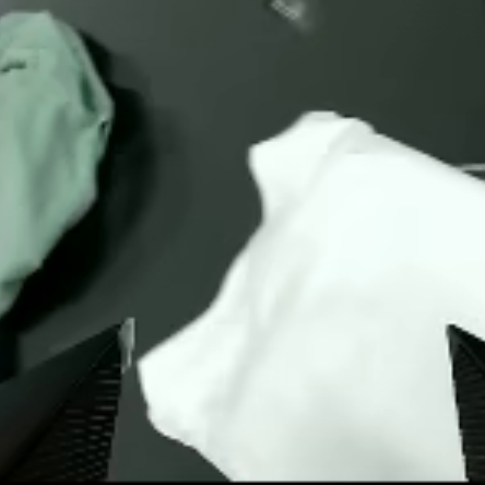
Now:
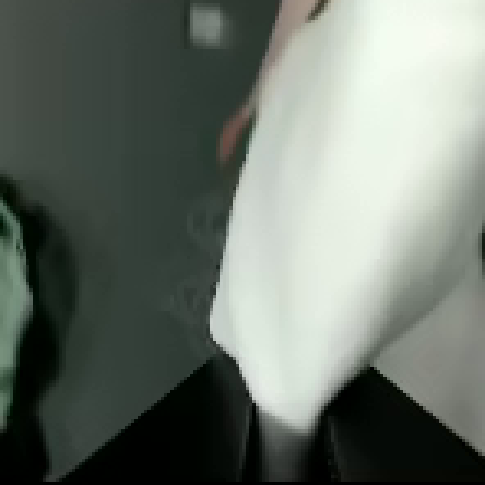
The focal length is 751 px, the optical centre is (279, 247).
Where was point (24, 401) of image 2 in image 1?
[13, 332]
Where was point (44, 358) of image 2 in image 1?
[66, 287]
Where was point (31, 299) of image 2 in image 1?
[88, 205]
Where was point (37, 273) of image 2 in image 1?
[102, 174]
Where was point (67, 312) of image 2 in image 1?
[130, 240]
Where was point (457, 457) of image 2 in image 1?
on the gripper
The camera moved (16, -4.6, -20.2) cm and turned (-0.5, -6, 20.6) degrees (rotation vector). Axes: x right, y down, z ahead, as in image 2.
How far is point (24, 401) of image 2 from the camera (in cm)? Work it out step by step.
Same point in image 1: (13, 332)
Lens distortion: small
Corrected for the turn = (13, 332) rotated by (0.5, 6, -20.6) degrees = (141, 395)
Parallax in x = 141 - 24 = 117 px
Pixels from centre = 141 - 279 = -138 px
Depth = (focal length * move right - pixels from centre * move ahead) / parallax = (751 * 16 - (-138) * (-20.2)) / 117 = (12016 - 2787.6) / 117 = 9228.4 / 117 = 78.9 cm
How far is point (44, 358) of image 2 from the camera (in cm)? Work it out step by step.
Same point in image 1: (66, 287)
Lens distortion: small
Corrected for the turn = (66, 287) rotated by (0.5, 6, -20.6) degrees = (173, 337)
Parallax in x = 173 - 44 = 129 px
Pixels from centre = 173 - 279 = -106 px
Depth = (focal length * move right - pixels from centre * move ahead) / parallax = (751 * 16 - (-106) * (-20.2)) / 129 = (12016 - 2141.2) / 129 = 9874.8 / 129 = 76.5 cm
